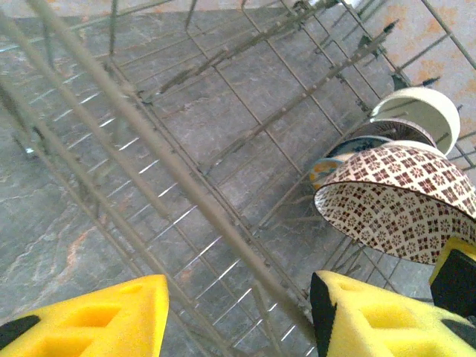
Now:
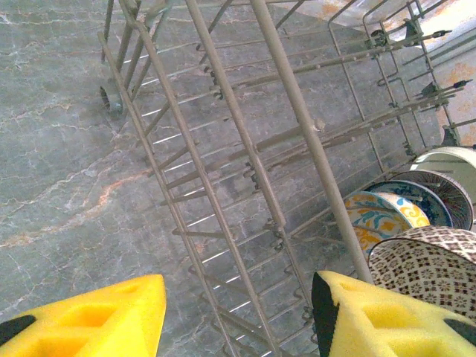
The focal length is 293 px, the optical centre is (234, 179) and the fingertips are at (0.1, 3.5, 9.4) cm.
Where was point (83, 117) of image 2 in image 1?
[25, 184]
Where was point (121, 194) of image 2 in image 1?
[89, 247]
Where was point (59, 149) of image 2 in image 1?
[9, 224]
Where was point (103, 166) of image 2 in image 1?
[60, 225]
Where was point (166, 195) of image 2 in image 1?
[133, 233]
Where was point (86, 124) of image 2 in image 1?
[30, 190]
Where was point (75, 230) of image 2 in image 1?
[51, 299]
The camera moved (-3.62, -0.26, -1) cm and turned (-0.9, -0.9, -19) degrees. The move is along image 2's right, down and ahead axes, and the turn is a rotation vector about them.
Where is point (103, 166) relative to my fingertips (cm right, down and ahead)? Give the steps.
Match in image 1: (60, 225)
Lens distortion: small
With the camera's turn undone = (60, 225) rotated by (0.9, 0.9, 19) degrees = (62, 162)
Shift in x = 62 - 103 = -41 px
Pixels from centre = 62 - 234 = -172 px
Depth = (focal length * move right - pixels from centre * move ahead) / shift = (293 * (-3.62) - (-172) * (-1)) / (-41) = (-1060.66 - 172) / (-41) = -1232.66 / (-41) = 30.1 cm
Right of the camera = (x - centre x) * depth / focal length = (103 - 234) * 30.1 / 293 = -13.5 cm
Down from the camera = (y - centre y) * depth / focal length = (166 - 179) * 30.1 / 293 = -1.3 cm
From the fingertips = (right, down, depth) - fingertips = (-13.5, -1.3, 30.1) - (0.1, 3.5, 9.4) = (-13.6, -4.8, 20.7) cm
Between the fingers? no
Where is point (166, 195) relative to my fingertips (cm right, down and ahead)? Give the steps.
Match in image 1: (133, 233)
Lens distortion: small
With the camera's turn undone = (133, 233) rotated by (0.9, 0.9, 19) degrees = (127, 193)
Shift in x = 127 - 166 = -39 px
Pixels from centre = 127 - 234 = -107 px
Depth = (focal length * move right - pixels from centre * move ahead) / shift = (293 * (-3.62) - (-107) * (-1)) / (-39) = (-1060.66 - 107) / (-39) = -1167.66 / (-39) = 29.9 cm
Right of the camera = (x - centre x) * depth / focal length = (166 - 234) * 29.9 / 293 = -6.9 cm
Down from the camera = (y - centre y) * depth / focal length = (195 - 179) * 29.9 / 293 = 1.6 cm
From the fingertips = (right, down, depth) - fingertips = (-6.9, 1.6, 29.9) - (0.1, 3.5, 9.4) = (-7.0, -1.9, 20.5) cm
Between the fingers? no
